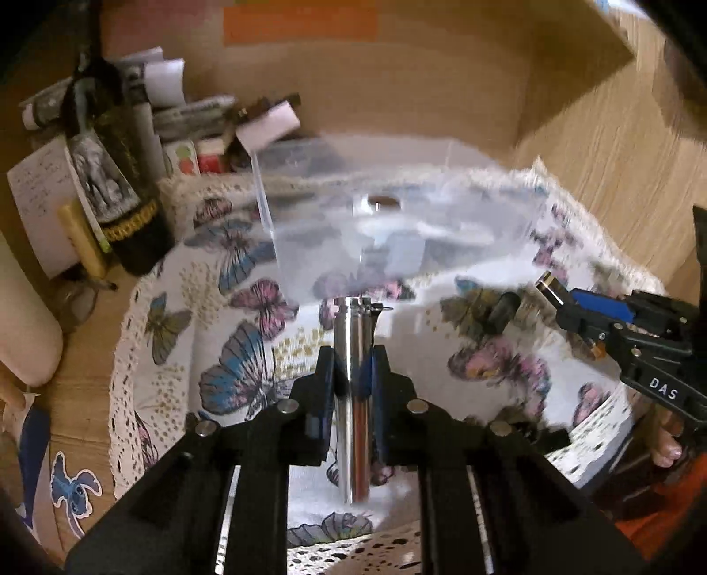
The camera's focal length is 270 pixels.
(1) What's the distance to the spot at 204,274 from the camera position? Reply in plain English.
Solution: Around 0.212 metres.
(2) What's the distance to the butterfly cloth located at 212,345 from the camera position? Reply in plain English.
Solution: Around 0.167 metres.
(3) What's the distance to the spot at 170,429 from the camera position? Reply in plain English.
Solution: Around 0.117 metres.
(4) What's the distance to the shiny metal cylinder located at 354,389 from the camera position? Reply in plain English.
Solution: Around 0.111 metres.
